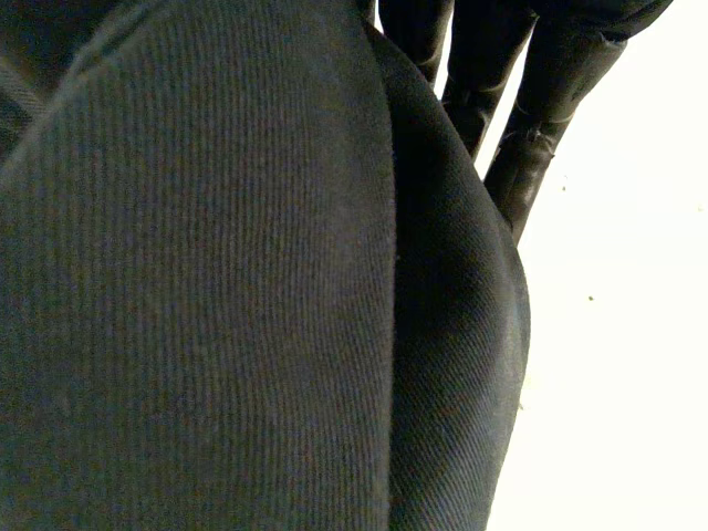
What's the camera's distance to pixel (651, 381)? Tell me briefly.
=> The camera sees pixel (651, 381) at a depth of 44.5 centimeters.
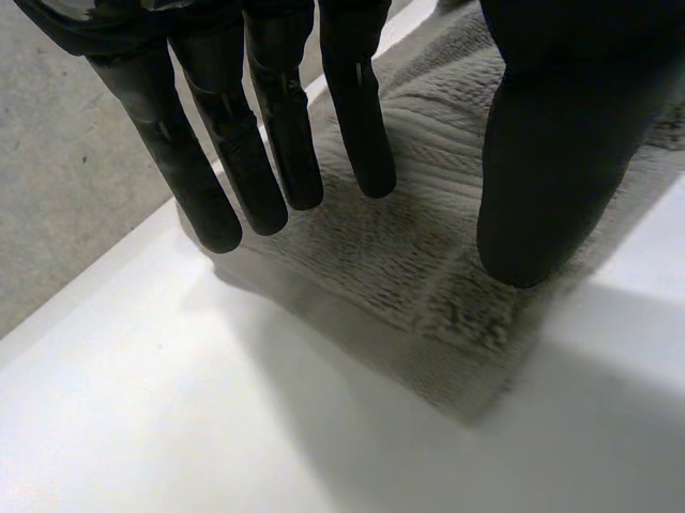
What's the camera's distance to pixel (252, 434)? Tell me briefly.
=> The camera sees pixel (252, 434) at a depth of 13.8 centimeters.
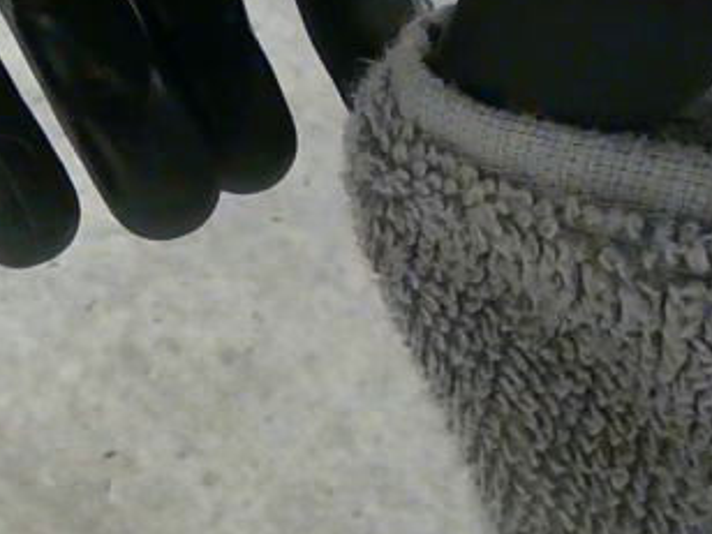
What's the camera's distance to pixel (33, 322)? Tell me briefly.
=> The camera sees pixel (33, 322) at a depth of 71.4 centimeters.
